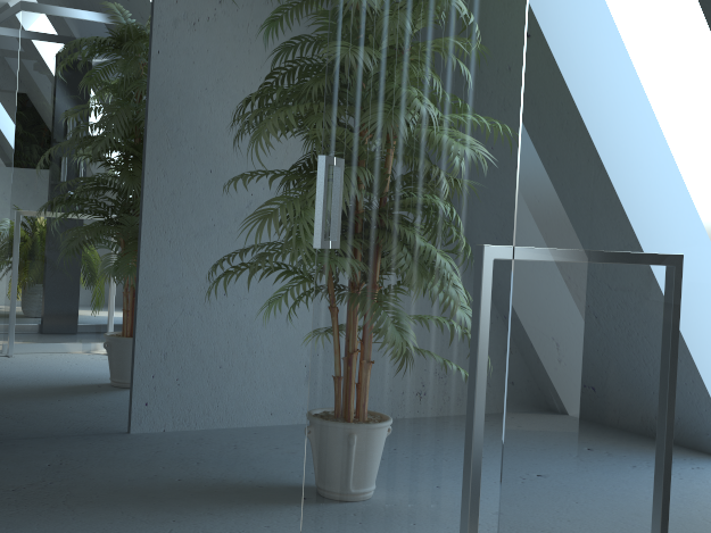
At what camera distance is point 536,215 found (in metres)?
1.52

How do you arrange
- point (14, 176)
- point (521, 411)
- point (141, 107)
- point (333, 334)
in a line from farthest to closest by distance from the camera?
point (141, 107)
point (14, 176)
point (333, 334)
point (521, 411)

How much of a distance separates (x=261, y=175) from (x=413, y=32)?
62.8 inches

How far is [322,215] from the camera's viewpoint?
1.62m

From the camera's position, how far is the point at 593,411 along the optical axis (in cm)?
150

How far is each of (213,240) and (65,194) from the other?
25.5 inches

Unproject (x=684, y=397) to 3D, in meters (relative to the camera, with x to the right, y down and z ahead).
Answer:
(0.46, 0.18, 1.45)

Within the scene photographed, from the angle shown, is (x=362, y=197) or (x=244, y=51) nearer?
(x=362, y=197)

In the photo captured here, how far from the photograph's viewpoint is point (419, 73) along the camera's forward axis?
1.59 m

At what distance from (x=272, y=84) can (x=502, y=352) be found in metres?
2.08

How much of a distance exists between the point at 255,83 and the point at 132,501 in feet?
6.22

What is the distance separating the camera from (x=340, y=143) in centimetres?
164

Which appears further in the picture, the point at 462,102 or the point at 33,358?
the point at 33,358

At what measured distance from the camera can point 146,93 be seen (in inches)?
157

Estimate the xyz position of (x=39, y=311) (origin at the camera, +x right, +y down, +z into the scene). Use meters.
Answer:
(-1.22, 0.18, 3.83)

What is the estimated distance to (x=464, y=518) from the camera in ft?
5.16

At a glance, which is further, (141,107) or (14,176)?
(141,107)

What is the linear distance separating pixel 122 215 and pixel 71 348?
1.83 feet

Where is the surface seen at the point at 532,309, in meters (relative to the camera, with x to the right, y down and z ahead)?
(0.26, 0.06, 1.53)

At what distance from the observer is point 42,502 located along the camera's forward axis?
3025 mm

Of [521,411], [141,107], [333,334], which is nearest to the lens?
[521,411]

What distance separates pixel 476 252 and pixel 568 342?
0.63ft

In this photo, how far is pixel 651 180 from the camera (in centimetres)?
146
